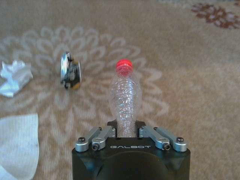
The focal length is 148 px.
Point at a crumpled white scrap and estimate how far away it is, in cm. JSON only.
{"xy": [14, 76], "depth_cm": 27.4}
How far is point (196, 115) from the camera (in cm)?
30.1
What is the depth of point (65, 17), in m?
0.470
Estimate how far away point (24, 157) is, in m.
0.211
